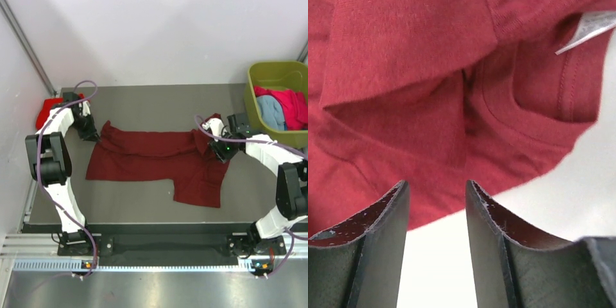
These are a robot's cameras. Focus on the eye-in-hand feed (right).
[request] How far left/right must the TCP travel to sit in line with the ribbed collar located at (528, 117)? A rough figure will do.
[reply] 6 cm right
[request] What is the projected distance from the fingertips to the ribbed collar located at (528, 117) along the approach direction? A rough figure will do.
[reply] About 5 cm
